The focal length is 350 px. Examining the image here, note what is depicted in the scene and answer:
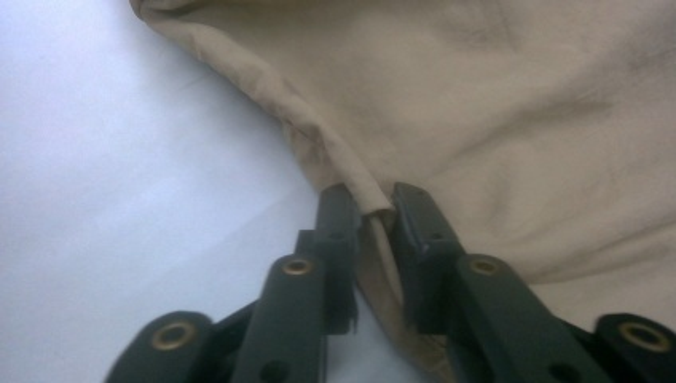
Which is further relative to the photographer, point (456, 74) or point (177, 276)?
point (456, 74)

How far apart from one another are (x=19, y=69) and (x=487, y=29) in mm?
188

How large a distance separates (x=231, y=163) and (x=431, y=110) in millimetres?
76

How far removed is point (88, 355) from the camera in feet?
0.313

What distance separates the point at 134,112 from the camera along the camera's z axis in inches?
5.10

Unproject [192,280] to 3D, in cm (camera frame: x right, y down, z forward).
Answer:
(-4.5, 2.7, 10.6)

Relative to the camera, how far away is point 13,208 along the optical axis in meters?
0.110

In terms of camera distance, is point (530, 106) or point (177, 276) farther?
point (530, 106)

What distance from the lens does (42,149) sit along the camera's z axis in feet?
0.392

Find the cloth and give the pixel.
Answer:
(362,195)

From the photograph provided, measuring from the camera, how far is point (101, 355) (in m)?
0.096

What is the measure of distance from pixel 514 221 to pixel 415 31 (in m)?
0.091

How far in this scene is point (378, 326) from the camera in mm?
90

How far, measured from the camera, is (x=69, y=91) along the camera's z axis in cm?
13.0

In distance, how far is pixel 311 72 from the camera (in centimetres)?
13.7

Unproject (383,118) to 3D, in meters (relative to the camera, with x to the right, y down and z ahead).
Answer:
(0.017, -0.027, 0.129)
